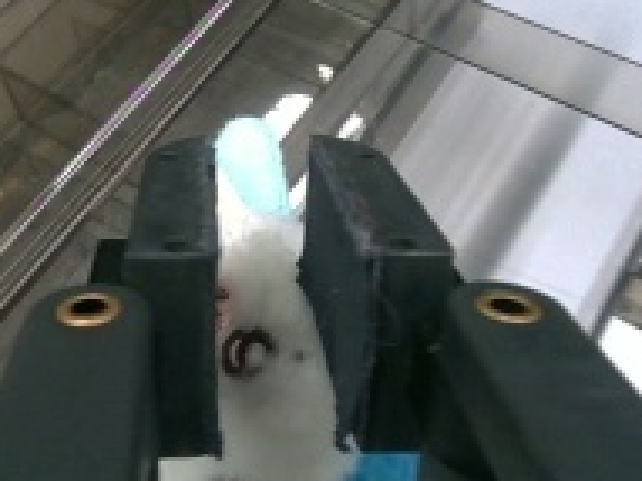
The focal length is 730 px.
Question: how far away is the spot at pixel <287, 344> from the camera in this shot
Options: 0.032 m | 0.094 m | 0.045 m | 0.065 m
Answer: 0.094 m

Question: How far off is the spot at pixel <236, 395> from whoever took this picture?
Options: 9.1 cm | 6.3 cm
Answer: 9.1 cm

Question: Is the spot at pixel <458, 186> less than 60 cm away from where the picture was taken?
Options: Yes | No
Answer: Yes

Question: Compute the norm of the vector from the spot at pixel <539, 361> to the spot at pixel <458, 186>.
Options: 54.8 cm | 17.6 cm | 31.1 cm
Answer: 17.6 cm

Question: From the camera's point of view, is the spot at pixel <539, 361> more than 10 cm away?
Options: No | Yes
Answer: No

